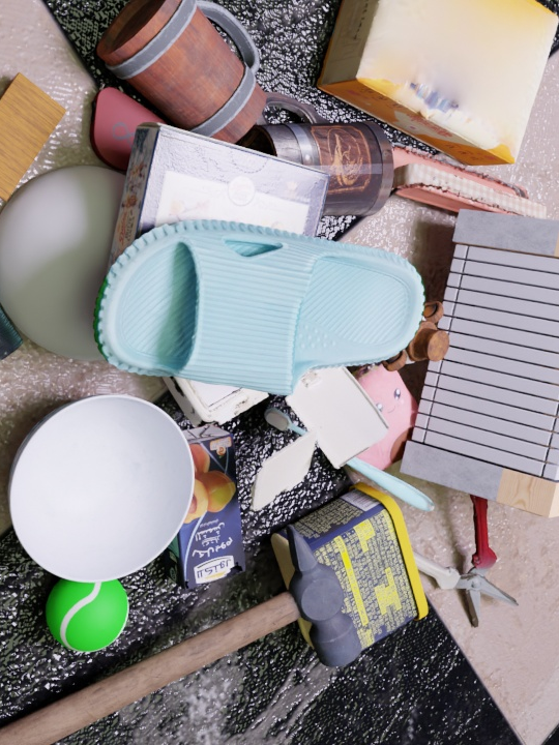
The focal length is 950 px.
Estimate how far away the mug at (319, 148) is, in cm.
79.3
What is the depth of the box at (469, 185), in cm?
89.5
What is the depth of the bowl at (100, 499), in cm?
73.7
